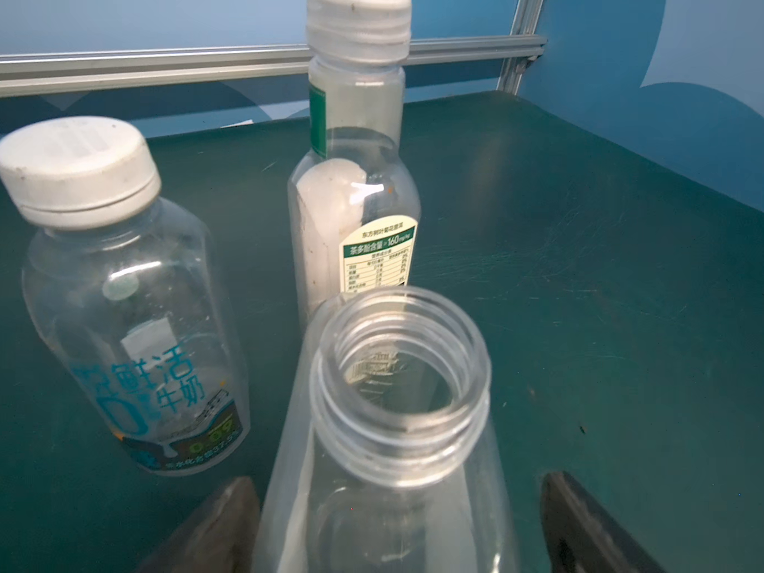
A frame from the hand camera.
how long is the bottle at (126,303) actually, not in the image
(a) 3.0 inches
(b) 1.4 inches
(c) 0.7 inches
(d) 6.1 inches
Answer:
(d)
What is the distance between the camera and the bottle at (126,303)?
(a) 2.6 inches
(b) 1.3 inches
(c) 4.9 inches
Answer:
(c)
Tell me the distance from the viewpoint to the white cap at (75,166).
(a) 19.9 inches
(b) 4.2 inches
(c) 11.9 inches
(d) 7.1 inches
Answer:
(b)
